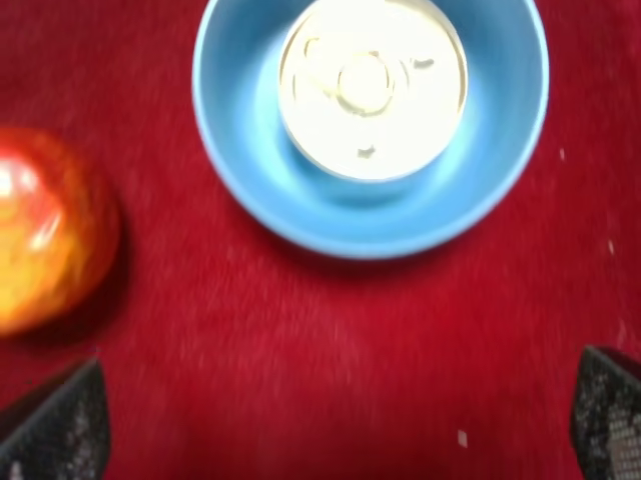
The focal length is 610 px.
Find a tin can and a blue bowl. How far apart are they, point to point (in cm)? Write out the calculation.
Tin can: at (373, 72), depth ≈ 20.2 cm
Blue bowl: at (333, 215), depth ≈ 23.9 cm
Offset across the image ≈ 4.7 cm
Depth offset = 23.9 − 20.2 = 3.7 cm
Straight-line distance = √(offset across the image² + depth offset²) = √(4.7² + 3.7²) = 6.0 cm
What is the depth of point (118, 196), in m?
0.25
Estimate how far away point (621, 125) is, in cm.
25.0
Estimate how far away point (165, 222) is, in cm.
25.3
